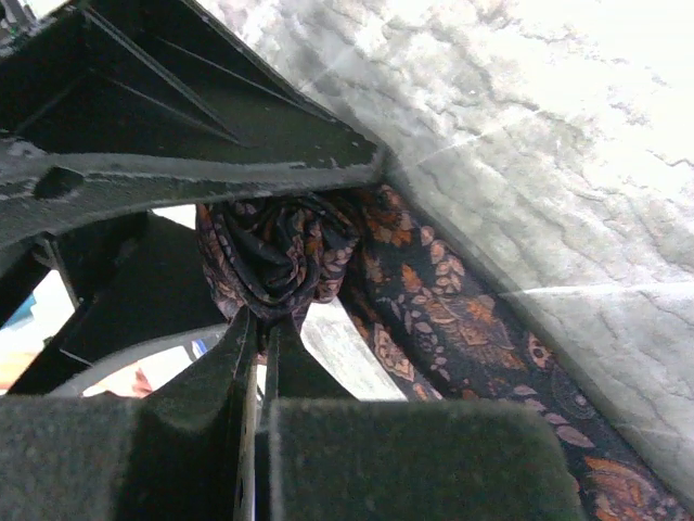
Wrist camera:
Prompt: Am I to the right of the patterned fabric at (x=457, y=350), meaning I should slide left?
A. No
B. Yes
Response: A.

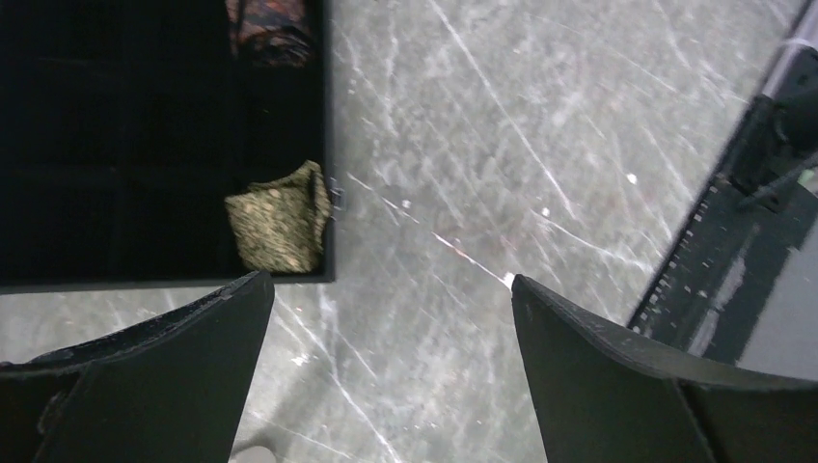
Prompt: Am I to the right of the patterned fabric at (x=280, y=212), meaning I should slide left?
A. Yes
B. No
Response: A.

